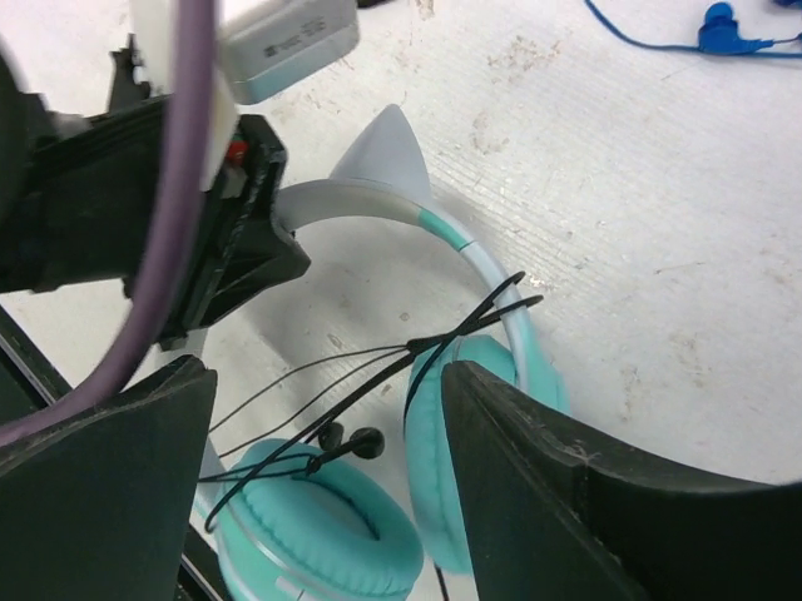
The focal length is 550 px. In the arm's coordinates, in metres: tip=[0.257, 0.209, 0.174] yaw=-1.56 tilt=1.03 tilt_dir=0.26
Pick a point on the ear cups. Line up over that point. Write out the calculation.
Ear cups: pixel (317, 534)
Spot straight below the gripper: (440, 363)
Offset right in the picture ≈ -0.025 m
Offset up in the picture ≈ -0.063 m
Picture right, in the arm's axes = (cos(yaw), sin(yaw)) = (cos(-1.56), sin(-1.56)) = (0.011, -1.000)
Picture up, in the arm's axes = (-sin(yaw), cos(yaw)) = (1.000, 0.011)
Move = offset right × picture right + offset up × picture up = -0.025 × (0.011, -1.000) + (-0.063) × (1.000, 0.011) = (-0.063, 0.024) m
Goal = tip + move = (0.257, 0.209) + (-0.063, 0.024) = (0.194, 0.233) m
Length of the move = √((-0.063)² + 0.024²) = 0.067 m
Lined up before the move (within 0.02 m)? 0.067 ≥ 0.02, so no
